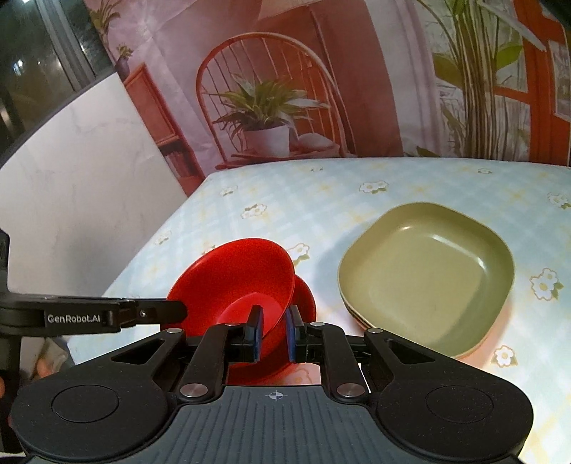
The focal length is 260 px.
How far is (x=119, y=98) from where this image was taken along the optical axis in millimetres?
904

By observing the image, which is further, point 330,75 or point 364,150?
point 364,150

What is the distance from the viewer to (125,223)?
114.2cm

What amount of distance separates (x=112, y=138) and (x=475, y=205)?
1.270 m

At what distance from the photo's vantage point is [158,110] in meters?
0.785

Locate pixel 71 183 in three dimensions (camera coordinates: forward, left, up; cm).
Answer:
(92.5, 89.7, 29.8)

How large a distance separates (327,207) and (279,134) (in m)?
0.339

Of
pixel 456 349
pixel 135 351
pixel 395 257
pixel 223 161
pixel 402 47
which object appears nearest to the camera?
pixel 135 351

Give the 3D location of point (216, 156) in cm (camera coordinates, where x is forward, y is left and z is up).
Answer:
(82.2, 18.7, 30.4)

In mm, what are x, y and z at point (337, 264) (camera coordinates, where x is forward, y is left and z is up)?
(305, -71, -15)

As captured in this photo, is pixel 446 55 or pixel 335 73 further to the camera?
pixel 335 73

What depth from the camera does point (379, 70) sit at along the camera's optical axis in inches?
15.80

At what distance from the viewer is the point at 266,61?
497 millimetres

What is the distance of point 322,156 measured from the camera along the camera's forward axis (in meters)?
0.626

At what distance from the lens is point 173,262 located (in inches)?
17.29

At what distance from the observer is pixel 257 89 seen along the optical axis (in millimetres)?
567

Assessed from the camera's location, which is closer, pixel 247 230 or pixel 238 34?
pixel 247 230

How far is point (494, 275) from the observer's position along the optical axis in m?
0.182

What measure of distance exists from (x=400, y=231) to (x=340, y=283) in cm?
9.9

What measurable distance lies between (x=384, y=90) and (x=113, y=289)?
2.159 ft

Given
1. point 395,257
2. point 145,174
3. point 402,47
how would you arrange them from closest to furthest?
point 395,257 → point 402,47 → point 145,174

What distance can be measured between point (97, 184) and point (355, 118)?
3.547 feet

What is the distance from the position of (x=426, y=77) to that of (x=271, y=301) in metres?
0.478
